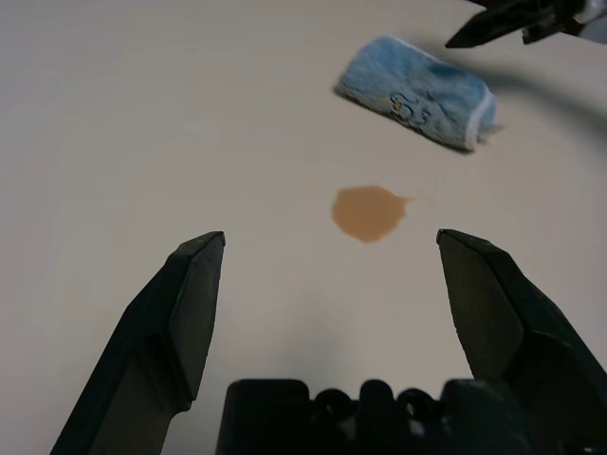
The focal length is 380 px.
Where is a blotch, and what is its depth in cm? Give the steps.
Position in the image: (369, 211)
Endpoints: (336, 198), (396, 225)
Size in the image = sqrt((396 - 336)^2 + (225 - 198)^2) = 66 px
Real size ≈ 5.0 cm
Depth = focal length * real size / size in the image = 380 * 5.0 / 66 = 28.8 cm
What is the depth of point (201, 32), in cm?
42.1
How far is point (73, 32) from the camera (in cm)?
37.1
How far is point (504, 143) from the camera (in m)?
0.379
